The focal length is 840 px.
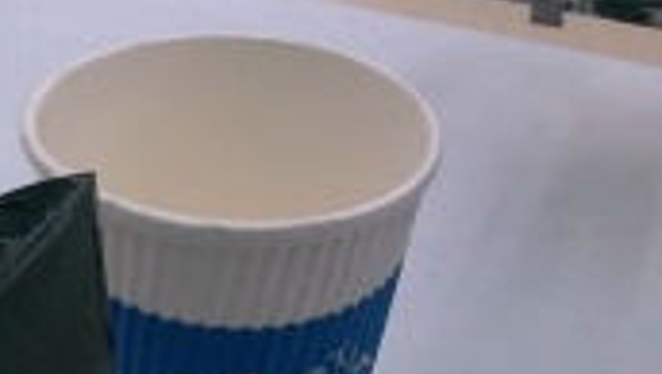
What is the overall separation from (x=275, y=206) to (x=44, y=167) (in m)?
0.065

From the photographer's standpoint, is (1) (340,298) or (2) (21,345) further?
(1) (340,298)

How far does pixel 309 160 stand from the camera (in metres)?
0.191

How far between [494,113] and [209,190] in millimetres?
214

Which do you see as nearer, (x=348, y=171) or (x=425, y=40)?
(x=348, y=171)

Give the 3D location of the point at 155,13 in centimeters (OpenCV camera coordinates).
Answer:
(-9.3, -9.2, 45.0)

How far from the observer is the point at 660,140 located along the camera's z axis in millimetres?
369

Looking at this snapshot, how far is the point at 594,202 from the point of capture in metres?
0.320

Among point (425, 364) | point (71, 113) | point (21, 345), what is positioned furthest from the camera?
point (425, 364)

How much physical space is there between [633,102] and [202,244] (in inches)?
12.58

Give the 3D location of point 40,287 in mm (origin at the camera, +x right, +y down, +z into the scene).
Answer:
(-28, 10, 79)

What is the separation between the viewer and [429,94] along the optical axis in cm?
38.8

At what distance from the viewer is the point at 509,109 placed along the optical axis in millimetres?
381

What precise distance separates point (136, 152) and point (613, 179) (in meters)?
0.220

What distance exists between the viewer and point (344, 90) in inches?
7.30

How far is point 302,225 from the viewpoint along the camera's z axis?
13.3 cm

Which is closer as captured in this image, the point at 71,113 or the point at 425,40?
the point at 71,113

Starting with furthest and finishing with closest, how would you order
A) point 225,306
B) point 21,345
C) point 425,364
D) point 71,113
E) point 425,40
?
point 425,40
point 425,364
point 71,113
point 225,306
point 21,345

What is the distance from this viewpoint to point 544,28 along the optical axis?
483 mm

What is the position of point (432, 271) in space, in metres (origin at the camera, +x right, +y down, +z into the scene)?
(0.034, 0.028, 0.275)

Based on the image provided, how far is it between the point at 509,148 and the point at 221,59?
0.190 meters

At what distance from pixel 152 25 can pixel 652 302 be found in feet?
0.934

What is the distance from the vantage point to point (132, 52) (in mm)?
178
